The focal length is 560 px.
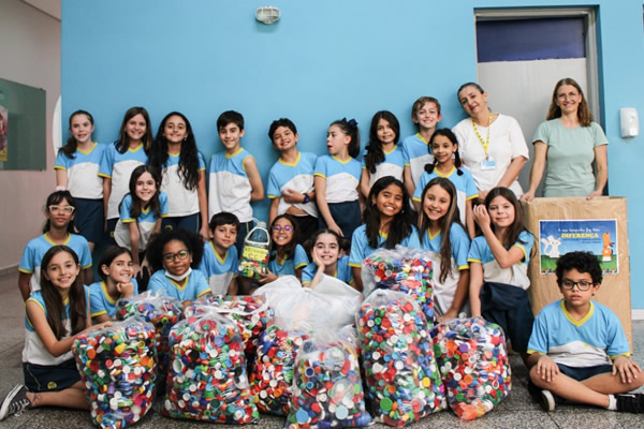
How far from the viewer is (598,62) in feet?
13.1

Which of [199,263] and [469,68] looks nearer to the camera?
[199,263]

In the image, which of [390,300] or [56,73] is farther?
[56,73]

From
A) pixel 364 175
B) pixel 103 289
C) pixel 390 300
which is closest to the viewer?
pixel 390 300

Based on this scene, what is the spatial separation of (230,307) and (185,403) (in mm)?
442

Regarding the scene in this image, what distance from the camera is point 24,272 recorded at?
10.6 feet

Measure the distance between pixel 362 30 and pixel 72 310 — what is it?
2.64 m

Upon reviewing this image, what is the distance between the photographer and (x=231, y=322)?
235cm

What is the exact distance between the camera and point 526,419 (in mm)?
2260

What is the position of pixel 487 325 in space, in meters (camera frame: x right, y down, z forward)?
(0.73, 0.49, 2.45)

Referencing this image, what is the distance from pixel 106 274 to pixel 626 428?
2.47 metres

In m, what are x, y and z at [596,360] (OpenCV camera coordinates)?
(1.19, 0.63, 2.41)

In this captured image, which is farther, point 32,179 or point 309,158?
point 32,179

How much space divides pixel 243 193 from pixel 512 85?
2120 mm

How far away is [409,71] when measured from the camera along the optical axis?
3.93m

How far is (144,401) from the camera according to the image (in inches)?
90.9

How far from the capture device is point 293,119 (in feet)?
13.0

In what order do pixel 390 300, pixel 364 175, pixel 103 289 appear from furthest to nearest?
pixel 364 175 → pixel 103 289 → pixel 390 300

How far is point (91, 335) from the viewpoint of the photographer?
2258 mm

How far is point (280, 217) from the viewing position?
3406mm

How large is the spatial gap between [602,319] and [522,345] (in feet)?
1.72

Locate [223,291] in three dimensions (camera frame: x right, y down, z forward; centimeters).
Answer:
(-60, 47, 338)

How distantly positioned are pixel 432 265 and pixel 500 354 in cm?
56
